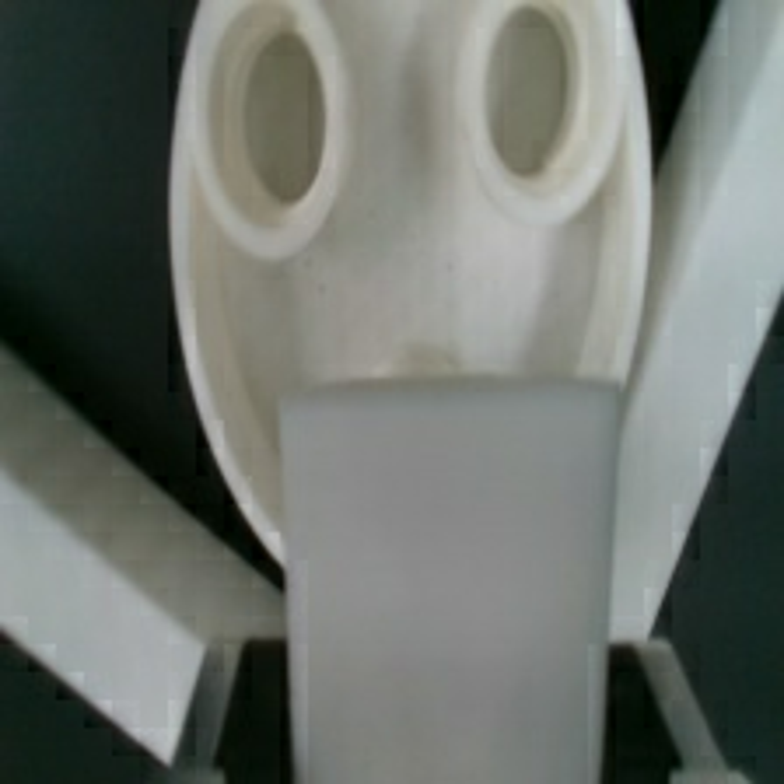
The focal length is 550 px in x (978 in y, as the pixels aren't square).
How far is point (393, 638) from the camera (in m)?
0.068
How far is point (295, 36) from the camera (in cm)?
13.1
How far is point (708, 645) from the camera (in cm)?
16.0
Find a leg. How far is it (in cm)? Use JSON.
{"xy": [449, 579], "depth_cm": 6.8}
